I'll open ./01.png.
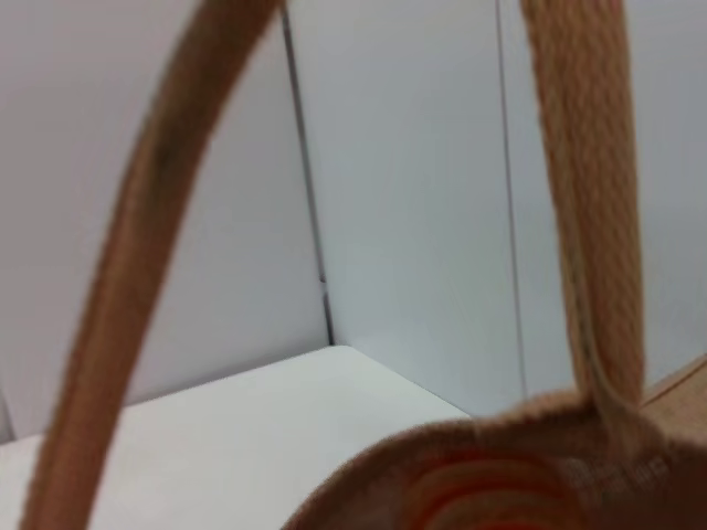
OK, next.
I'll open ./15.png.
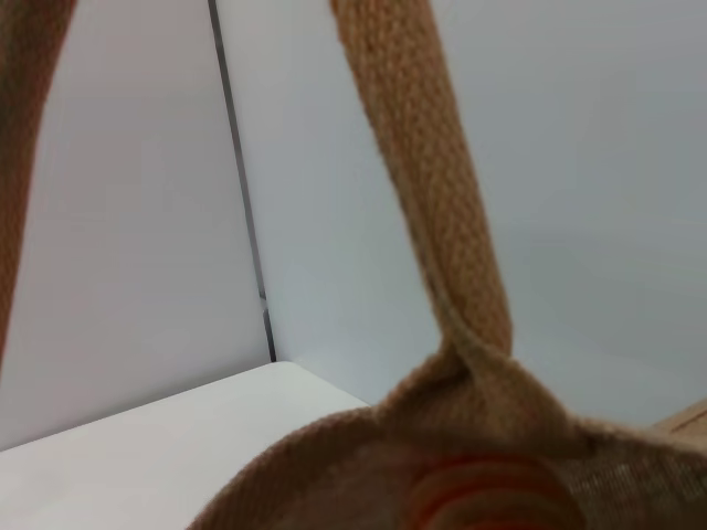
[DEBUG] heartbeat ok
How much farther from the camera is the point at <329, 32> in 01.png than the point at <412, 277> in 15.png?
148 mm
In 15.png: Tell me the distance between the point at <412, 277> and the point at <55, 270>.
around 410 mm
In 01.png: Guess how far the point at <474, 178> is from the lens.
around 552 mm
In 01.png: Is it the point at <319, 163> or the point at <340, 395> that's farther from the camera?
the point at <319, 163>
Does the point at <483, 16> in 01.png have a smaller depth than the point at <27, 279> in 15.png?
yep
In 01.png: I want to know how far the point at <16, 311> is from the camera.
around 714 mm
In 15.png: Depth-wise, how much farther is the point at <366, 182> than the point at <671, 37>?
around 267 mm
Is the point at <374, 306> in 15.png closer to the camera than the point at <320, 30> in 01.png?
yep
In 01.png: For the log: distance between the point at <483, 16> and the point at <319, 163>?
around 351 mm
